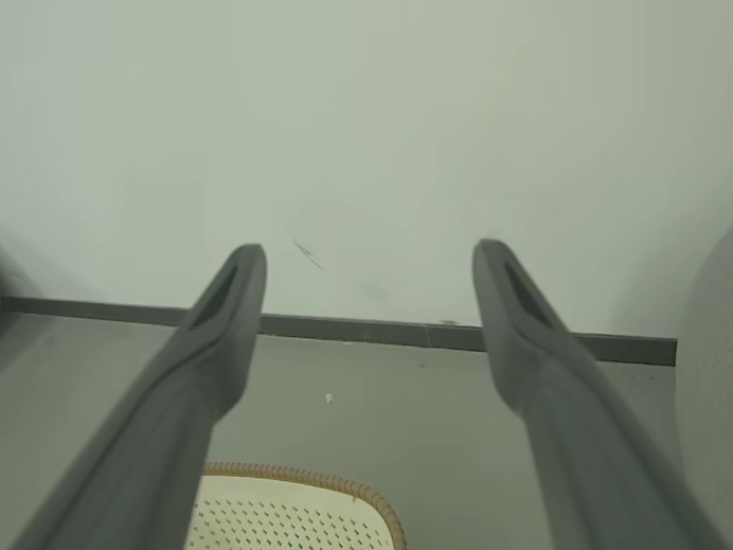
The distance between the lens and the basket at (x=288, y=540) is 54.4 cm.
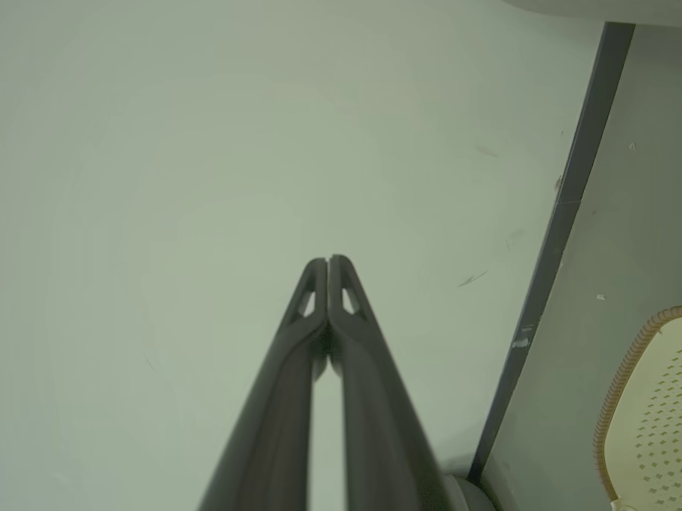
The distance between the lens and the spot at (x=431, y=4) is 43.1 cm.
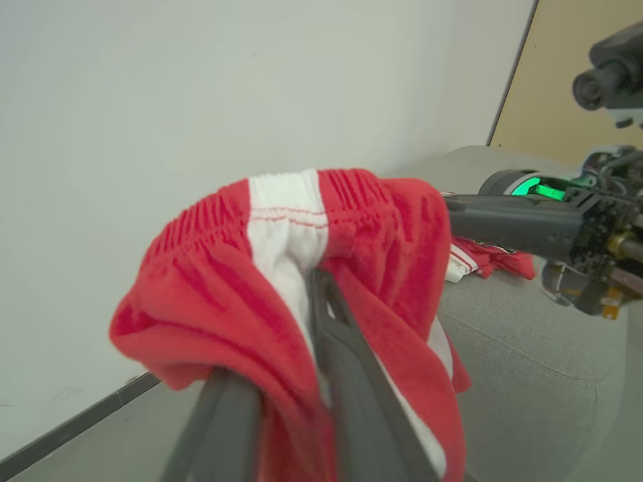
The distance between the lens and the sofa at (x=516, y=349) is 39.8 cm.
